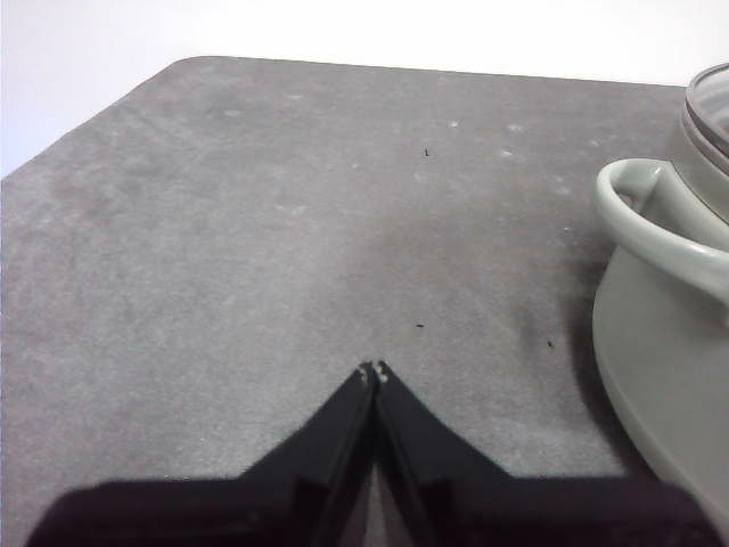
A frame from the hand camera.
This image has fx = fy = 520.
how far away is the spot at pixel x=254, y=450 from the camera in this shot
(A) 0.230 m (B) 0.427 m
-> A
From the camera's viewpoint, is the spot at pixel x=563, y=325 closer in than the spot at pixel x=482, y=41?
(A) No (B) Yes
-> B
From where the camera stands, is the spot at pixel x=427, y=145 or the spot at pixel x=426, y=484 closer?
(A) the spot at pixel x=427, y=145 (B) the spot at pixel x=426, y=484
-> B
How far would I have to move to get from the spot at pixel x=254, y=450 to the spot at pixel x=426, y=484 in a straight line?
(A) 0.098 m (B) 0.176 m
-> B
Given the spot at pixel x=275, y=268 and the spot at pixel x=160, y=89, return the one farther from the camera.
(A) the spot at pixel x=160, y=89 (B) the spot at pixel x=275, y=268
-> A
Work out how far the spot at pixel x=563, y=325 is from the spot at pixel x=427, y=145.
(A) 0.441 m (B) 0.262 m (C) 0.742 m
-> B
